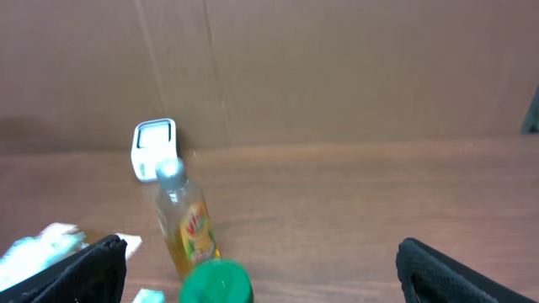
Prompt: Is the bottle located at (184, 219) on the gripper's right or left side?
Response: left

Prompt: What's the offset between my fingertips and the green ribbed lid located at (217, 283), per axis of my own frame? Roughly is fine. Spell it out.
Response: left five centimetres; down fifteen centimetres; forward eleven centimetres

Prompt: How far in front of the tool tip does the bottle located at (184, 219) sit along the tool axis, ignoring sideways offset? Roughly is fine. Spell it out.
Response: seventeen centimetres

